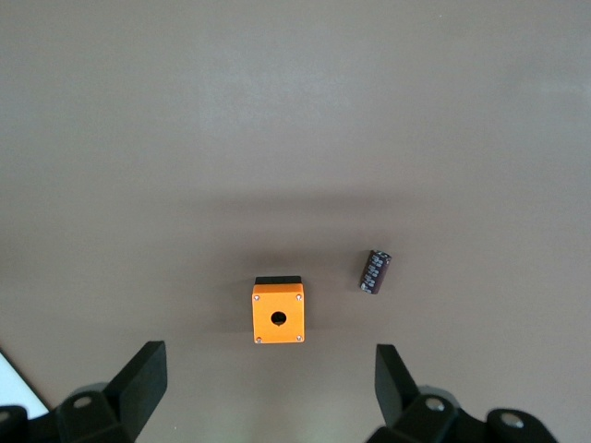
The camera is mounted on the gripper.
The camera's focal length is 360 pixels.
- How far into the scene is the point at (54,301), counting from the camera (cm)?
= 54.9
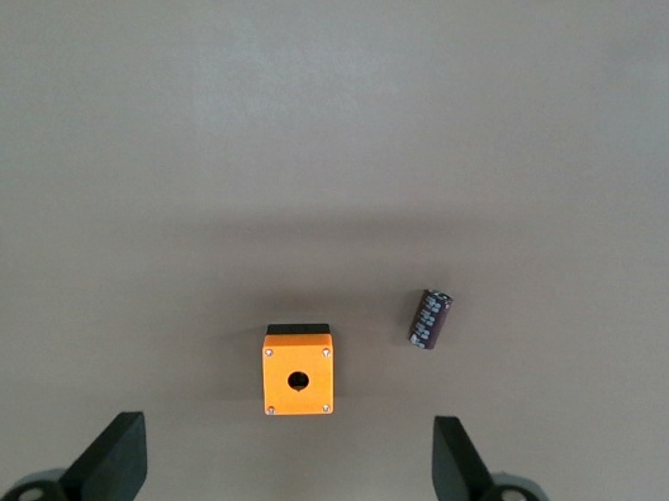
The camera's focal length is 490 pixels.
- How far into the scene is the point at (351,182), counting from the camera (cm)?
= 52.6
